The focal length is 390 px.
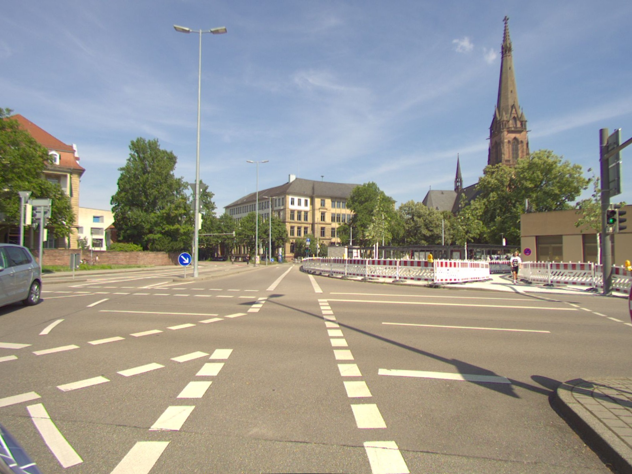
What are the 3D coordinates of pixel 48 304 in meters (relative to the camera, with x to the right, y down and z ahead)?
(-7.02, 1.72, 10.21)

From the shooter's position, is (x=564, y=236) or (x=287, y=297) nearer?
(x=287, y=297)

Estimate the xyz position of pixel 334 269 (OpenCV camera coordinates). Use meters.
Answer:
(1.11, 1.94, 24.10)

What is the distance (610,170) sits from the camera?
50.7ft

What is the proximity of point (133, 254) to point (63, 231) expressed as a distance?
10218mm

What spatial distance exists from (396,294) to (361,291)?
148 centimetres

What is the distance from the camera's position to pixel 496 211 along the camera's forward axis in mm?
77837

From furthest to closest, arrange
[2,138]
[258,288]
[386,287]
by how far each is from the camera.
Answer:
[2,138] → [386,287] → [258,288]

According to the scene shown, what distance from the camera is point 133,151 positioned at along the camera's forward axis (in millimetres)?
70286

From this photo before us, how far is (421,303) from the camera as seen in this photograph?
1081 centimetres

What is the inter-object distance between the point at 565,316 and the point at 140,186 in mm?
71566

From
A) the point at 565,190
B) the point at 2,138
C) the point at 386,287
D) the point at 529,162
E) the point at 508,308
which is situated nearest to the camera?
the point at 508,308

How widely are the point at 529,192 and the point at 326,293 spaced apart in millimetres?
71088

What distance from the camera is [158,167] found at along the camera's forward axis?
2813 inches

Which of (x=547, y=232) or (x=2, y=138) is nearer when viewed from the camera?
(x=547, y=232)

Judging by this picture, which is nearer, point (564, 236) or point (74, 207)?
point (564, 236)

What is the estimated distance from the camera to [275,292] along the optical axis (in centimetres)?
1328

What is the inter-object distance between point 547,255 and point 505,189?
186 feet

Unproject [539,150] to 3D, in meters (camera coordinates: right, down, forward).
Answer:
(41.43, -15.67, 74.02)

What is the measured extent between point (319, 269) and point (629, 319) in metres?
19.6

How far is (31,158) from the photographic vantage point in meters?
47.0

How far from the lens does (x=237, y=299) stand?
37.2 ft

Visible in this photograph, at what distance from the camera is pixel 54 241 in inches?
2453
